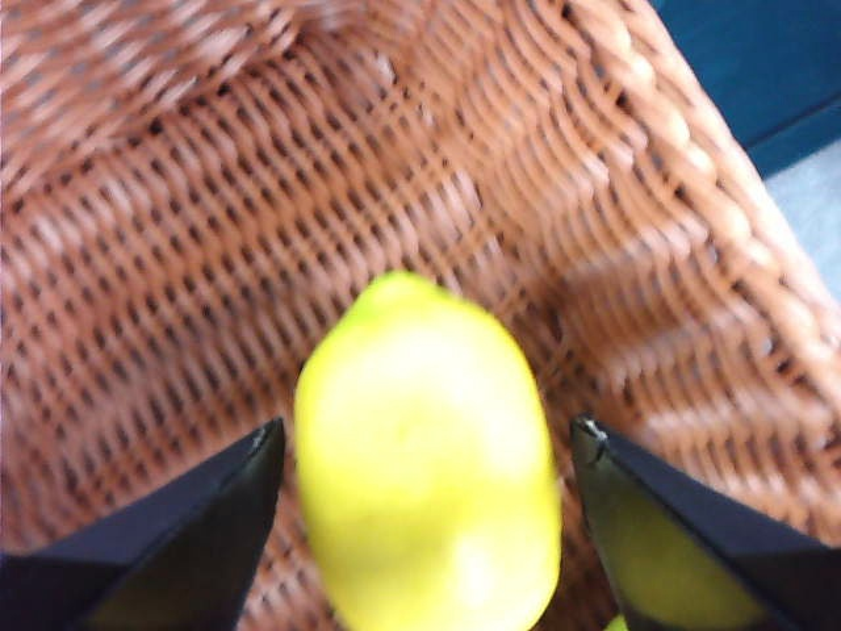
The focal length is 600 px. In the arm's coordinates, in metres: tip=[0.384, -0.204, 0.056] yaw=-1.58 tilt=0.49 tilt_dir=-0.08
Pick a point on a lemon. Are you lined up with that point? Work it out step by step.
Lemon: pixel (430, 500)
Going straight down, the gripper lands at: (425, 427)
Gap right in the picture ≈ -0.001 m
Gap up in the picture ≈ -0.009 m
Picture right, in the arm's axes = (cos(yaw), sin(yaw)) = (cos(-1.58), sin(-1.58)) = (-0.009, -1.000)
Picture up, in the arm's axes = (-sin(yaw), cos(yaw)) = (1.000, -0.009)
Move = gap right * picture right + gap up * picture up = -0.001 * (-0.009, -1.000) + (-0.009) * (1.000, -0.009) = (-0.009, 0.001) m
Target = tip + move = (0.384, -0.204) + (-0.009, 0.001) = (0.375, -0.203) m
Length of the move = sqrt((-0.009)^2 + 0.001^2) = 0.009 m
Lined up (within 0.02 m)? 0.009 < 0.02, so yes
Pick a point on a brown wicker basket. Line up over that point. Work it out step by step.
Brown wicker basket: pixel (220, 163)
Going straight down, the gripper lands at: (425, 427)
Gap right in the picture ≈ -0.059 m
Gap up in the picture ≈ 0.075 m
Picture right, in the arm's axes = (cos(yaw), sin(yaw)) = (cos(-1.58), sin(-1.58)) = (-0.009, -1.000)
Picture up, in the arm's axes = (-sin(yaw), cos(yaw)) = (1.000, -0.009)
Move = gap right * picture right + gap up * picture up = -0.059 * (-0.009, -1.000) + 0.075 * (1.000, -0.009) = (0.076, 0.058) m
Target = tip + move = (0.384, -0.204) + (0.076, 0.058) = (0.460, -0.146) m
Length of the move = sqrt(0.076^2 + 0.058^2) = 0.096 m
Lined up before the move (within 0.02 m)? 0.096 >= 0.02, so no
